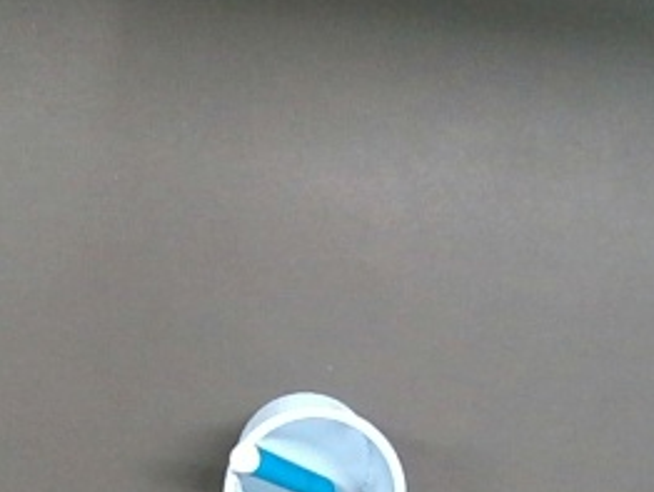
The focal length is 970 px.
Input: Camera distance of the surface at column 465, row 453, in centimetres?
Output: Roughly 57.8 centimetres from the viewpoint.
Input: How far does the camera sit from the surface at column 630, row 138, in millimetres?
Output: Close to 596 millimetres.
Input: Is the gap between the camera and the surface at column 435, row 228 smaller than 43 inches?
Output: yes
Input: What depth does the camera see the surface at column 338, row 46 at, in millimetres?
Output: Its depth is about 582 millimetres.
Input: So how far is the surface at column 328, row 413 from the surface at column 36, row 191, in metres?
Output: Straight line: 0.221 metres.
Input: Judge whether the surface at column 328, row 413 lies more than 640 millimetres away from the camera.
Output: no
